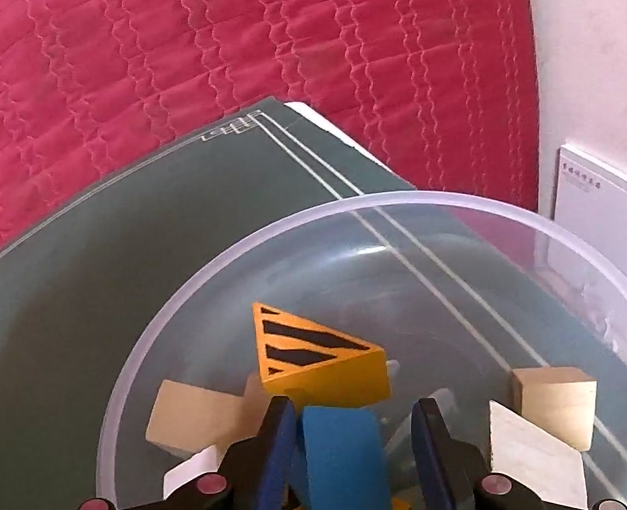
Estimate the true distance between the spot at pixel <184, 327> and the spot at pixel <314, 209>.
~9.0 cm
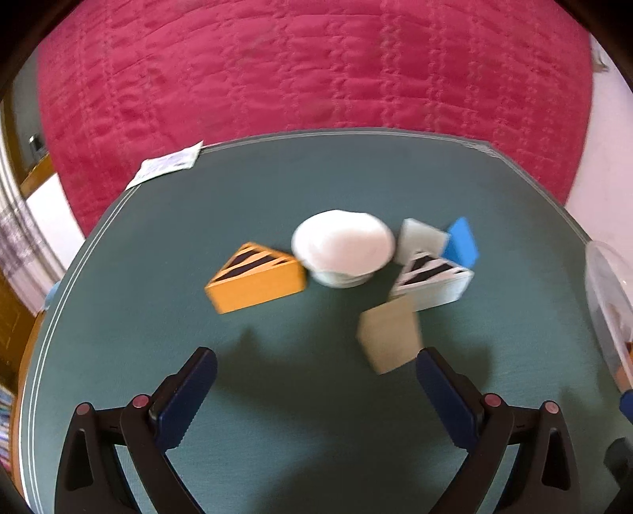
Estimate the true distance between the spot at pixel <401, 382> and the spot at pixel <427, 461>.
~4.9 cm
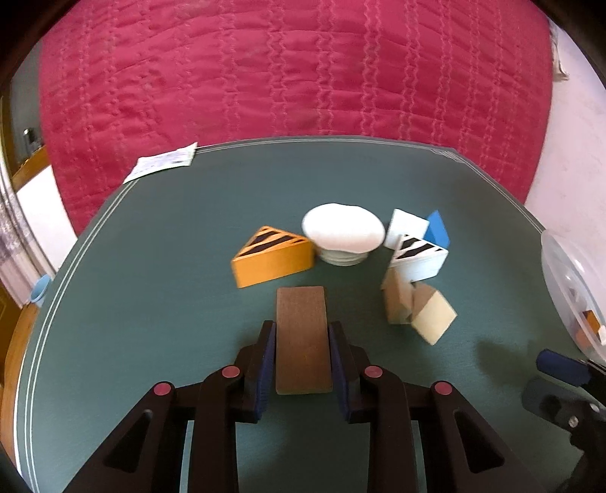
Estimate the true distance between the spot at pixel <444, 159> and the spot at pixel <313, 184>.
~34.0 cm
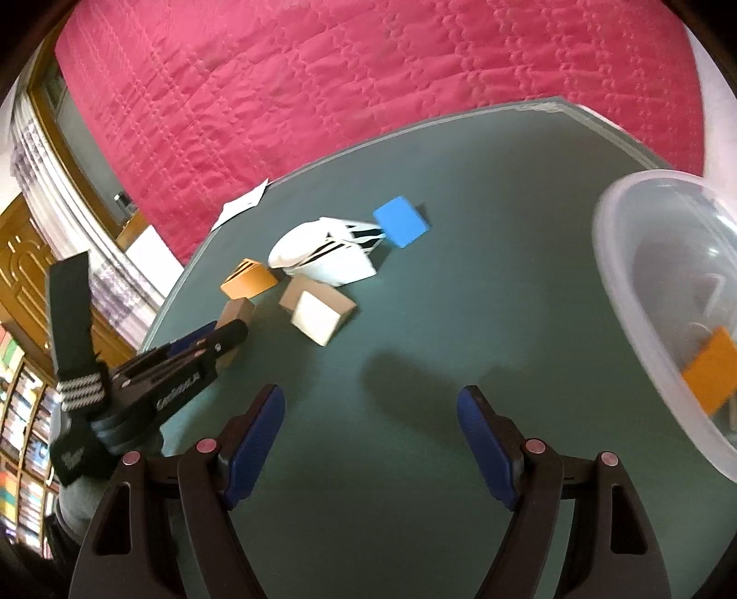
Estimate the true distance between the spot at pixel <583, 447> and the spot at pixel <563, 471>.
~5.6 cm
